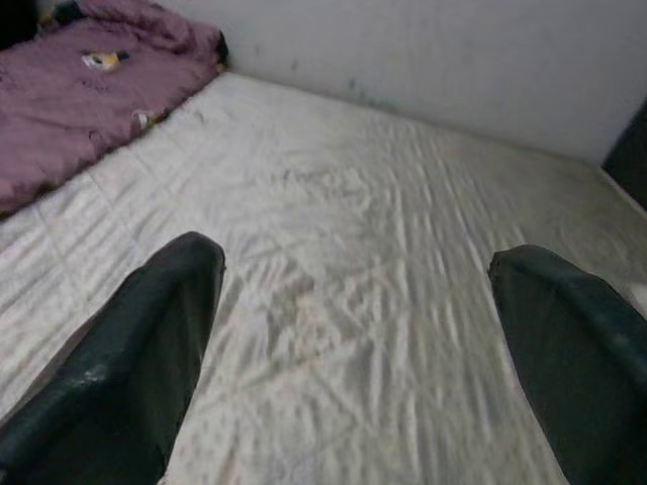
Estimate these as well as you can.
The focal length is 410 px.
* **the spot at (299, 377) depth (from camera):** 48.9 cm
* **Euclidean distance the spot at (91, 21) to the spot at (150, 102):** 48.9 cm
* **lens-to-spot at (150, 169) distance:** 77.2 cm
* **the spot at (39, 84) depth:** 88.9 cm
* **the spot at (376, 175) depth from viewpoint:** 95.8 cm
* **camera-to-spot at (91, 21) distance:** 118.7 cm
